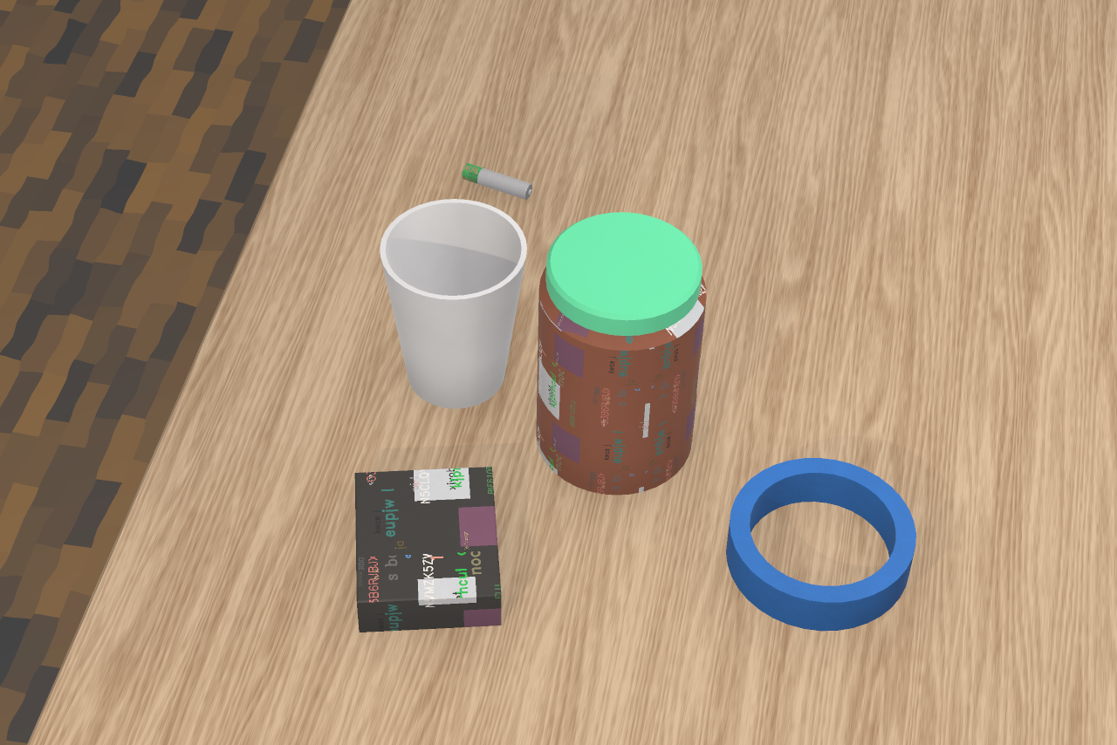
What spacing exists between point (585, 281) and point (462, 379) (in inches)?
5.21

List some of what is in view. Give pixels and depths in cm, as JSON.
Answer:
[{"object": "jar", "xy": [619, 352], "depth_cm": 105.6}]

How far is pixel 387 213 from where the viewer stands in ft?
4.25

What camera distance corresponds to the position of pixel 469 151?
4.386 feet

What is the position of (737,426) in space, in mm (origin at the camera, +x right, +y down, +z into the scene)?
(100, 30, 1180)

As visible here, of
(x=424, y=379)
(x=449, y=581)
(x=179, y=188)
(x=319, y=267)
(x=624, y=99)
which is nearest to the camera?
(x=449, y=581)

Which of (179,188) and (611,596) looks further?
(179,188)

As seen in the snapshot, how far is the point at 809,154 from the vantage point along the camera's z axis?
52.80 inches

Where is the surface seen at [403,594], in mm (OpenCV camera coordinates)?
(-78, 112, 1062)

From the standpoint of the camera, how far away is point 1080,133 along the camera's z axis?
136.1 cm

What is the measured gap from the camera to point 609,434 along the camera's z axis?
43.33 inches

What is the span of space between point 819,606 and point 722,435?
0.461ft

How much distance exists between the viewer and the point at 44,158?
273.4 centimetres

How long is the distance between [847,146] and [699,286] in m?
0.32

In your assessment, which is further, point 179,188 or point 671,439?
point 179,188

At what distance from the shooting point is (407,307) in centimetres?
112.5

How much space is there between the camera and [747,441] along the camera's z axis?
1.17 metres
